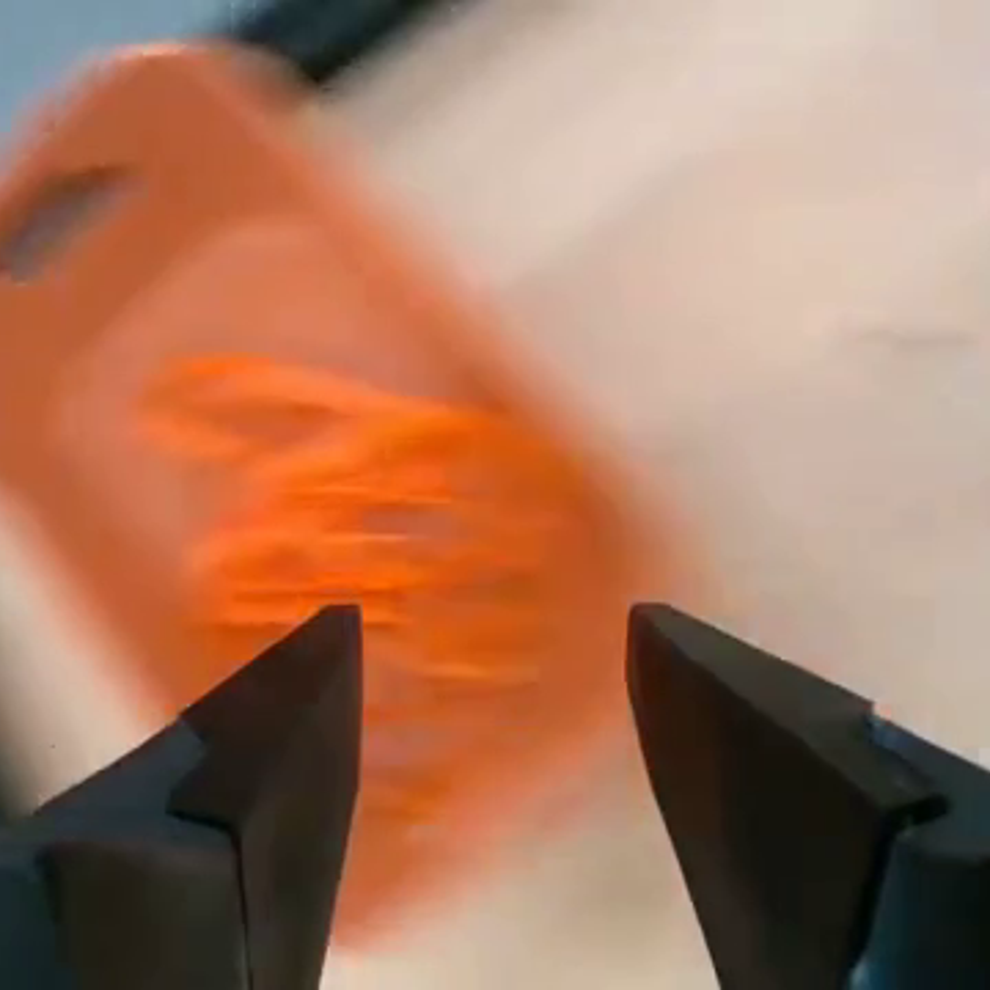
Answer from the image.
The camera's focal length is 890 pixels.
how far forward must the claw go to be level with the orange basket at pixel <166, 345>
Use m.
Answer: 0.120 m
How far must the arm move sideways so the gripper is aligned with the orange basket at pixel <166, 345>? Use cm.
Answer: 7.1 cm left
